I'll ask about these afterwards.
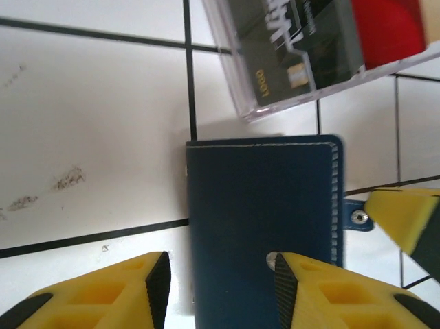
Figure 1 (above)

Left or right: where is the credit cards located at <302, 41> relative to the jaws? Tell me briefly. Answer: Right, as far as I can tell.
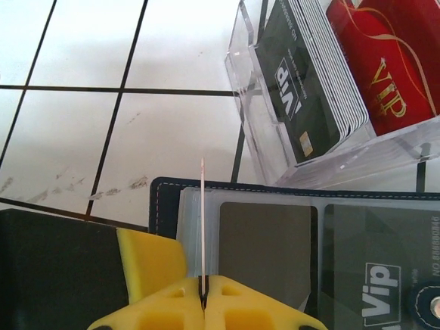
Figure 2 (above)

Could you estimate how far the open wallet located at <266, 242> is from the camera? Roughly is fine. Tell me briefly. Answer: Estimated at 14 cm.
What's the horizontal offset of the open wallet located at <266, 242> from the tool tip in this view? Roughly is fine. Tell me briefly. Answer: Close to 3 cm to the right.
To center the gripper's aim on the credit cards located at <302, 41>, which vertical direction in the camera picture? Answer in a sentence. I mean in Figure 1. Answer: Shift up, then it points at the credit cards located at <302, 41>.
